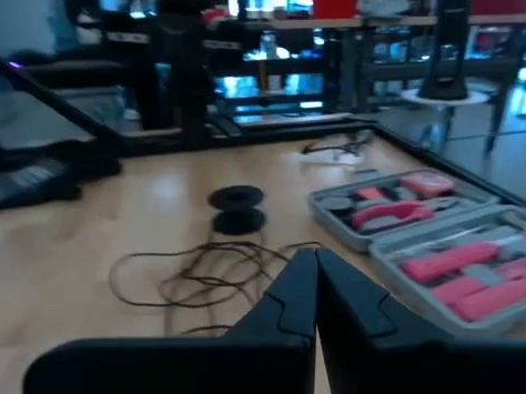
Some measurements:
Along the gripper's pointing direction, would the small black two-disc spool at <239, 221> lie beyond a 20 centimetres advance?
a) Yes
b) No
a
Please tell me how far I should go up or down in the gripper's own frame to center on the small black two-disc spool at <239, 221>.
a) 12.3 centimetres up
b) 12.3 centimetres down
b
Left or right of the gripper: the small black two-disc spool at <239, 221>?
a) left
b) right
a
